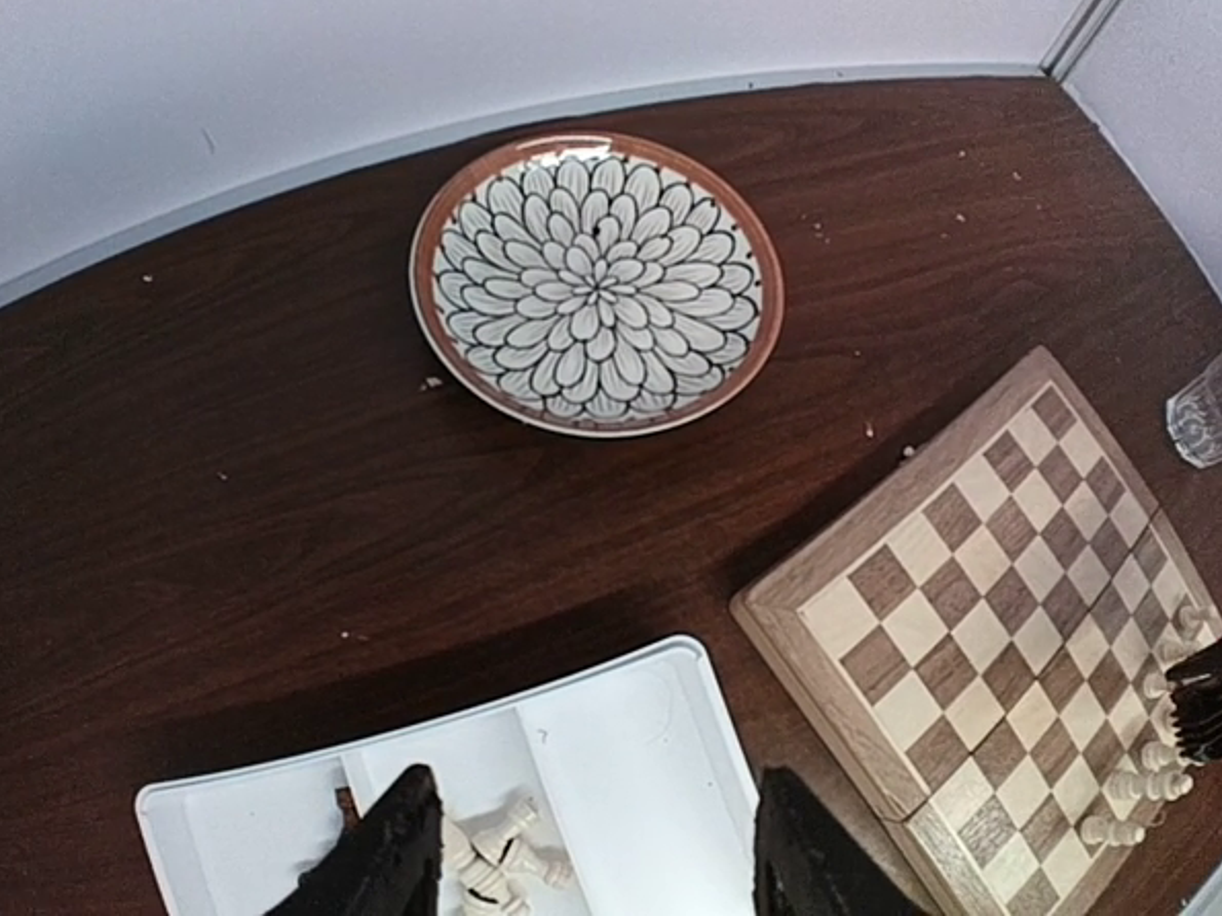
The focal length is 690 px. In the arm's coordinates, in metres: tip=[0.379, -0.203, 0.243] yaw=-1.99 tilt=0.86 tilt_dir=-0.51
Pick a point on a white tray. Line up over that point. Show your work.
White tray: pixel (623, 750)
Going straight down, the gripper lands at: (550, 759)
Offset right in the picture ~ 0.034 m
Offset up in the picture ~ 0.004 m
Picture right, in the arm's axes = (cos(yaw), sin(yaw)) = (cos(-1.99), sin(-1.99)) = (-0.407, -0.913)
Picture up, in the arm's axes = (-sin(yaw), cos(yaw)) = (0.913, -0.407)
Move = offset right * picture right + offset up * picture up = 0.034 * (-0.407, -0.913) + 0.004 * (0.913, -0.407) = (-0.010, -0.033) m
New position = tip + move = (0.379, -0.203) + (-0.010, -0.033) = (0.369, -0.236) m
Length of the move = sqrt((-0.010)**2 + (-0.033)**2) = 0.034 m
Lined up before moving (within 0.02 m)? 0.034 >= 0.02, so no
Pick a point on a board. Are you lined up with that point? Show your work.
Board: pixel (966, 633)
Going straight down, the gripper lands at: (550, 759)
Offset right in the picture ~ 0.215 m
Offset up in the picture ~ 0.053 m
Picture right, in the arm's axes = (cos(yaw), sin(yaw)) = (cos(-1.99), sin(-1.99)) = (-0.407, -0.913)
Picture up, in the arm's axes = (-sin(yaw), cos(yaw)) = (0.913, -0.407)
Move = offset right * picture right + offset up * picture up = 0.215 * (-0.407, -0.913) + 0.053 * (0.913, -0.407) = (-0.039, -0.218) m
New position = tip + move = (0.379, -0.203) + (-0.039, -0.218) = (0.340, -0.421) m
Length of the move = sqrt((-0.039)**2 + (-0.218)**2) = 0.221 m
Lined up (within 0.02 m)? 0.221 >= 0.02, so no
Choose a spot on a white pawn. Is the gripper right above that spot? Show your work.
White pawn: pixel (1097, 828)
Going straight down, the gripper lands at: (550, 759)
Offset right in the picture ~ 0.299 m
Offset up in the picture ~ -0.069 m
Picture right, in the arm's axes = (cos(yaw), sin(yaw)) = (cos(-1.99), sin(-1.99)) = (-0.407, -0.913)
Picture up, in the arm's axes = (-sin(yaw), cos(yaw)) = (0.913, -0.407)
Move = offset right * picture right + offset up * picture up = 0.299 * (-0.407, -0.913) + (-0.069) * (0.913, -0.407) = (-0.185, -0.245) m
New position = tip + move = (0.379, -0.203) + (-0.185, -0.245) = (0.194, -0.448) m
Length of the move = sqrt((-0.185)**2 + (-0.245)**2) = 0.307 m
Lined up (within 0.02 m)? 0.307 >= 0.02, so no
